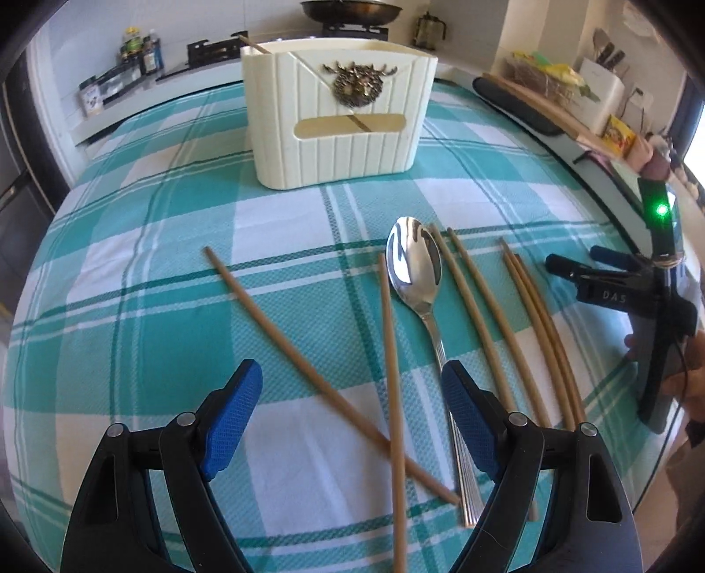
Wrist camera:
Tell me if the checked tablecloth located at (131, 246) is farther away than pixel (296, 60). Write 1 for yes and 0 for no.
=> 1
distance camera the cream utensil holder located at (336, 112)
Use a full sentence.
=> The camera is separated from the cream utensil holder located at (336, 112) by 17.7 cm.
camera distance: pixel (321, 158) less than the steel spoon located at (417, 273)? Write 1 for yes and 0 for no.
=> 0
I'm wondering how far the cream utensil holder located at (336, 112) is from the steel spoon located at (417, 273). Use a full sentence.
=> The 3D distance between the steel spoon located at (417, 273) and the cream utensil holder located at (336, 112) comes to 13.7 cm.
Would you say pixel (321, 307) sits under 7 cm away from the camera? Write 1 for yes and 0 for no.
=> 0
